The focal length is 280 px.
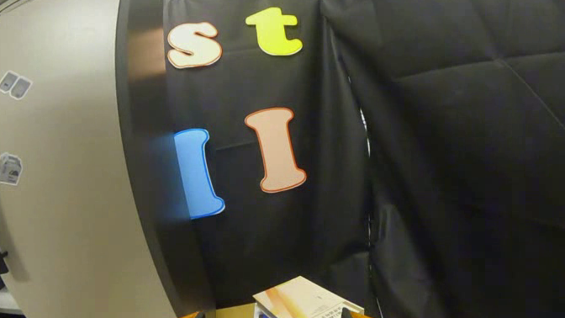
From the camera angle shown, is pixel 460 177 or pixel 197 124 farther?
pixel 197 124

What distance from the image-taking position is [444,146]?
21.78 inches

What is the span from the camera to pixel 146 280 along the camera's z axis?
0.870 feet

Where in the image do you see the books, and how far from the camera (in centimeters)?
(299, 315), 48.9 centimeters

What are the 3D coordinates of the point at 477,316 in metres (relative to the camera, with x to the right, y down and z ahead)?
(0.486, 0.393, 0.402)

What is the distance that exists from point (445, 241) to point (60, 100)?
0.801 metres

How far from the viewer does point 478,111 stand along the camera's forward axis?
0.450 metres

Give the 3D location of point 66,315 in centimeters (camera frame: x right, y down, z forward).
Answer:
(-28.9, 21.5, 20.4)

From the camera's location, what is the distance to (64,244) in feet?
0.724

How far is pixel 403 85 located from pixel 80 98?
2.297ft

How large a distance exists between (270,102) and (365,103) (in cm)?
30.0

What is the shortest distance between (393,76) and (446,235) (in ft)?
1.629

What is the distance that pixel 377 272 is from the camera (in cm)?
75.6

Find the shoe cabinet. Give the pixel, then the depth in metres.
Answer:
(143, 146), 0.315 metres

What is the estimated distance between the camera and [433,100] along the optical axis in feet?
1.854

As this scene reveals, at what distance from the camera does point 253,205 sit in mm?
778

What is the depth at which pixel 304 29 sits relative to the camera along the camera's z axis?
0.922m

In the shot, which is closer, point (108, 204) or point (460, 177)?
point (108, 204)

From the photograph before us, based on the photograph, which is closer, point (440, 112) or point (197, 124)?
point (440, 112)
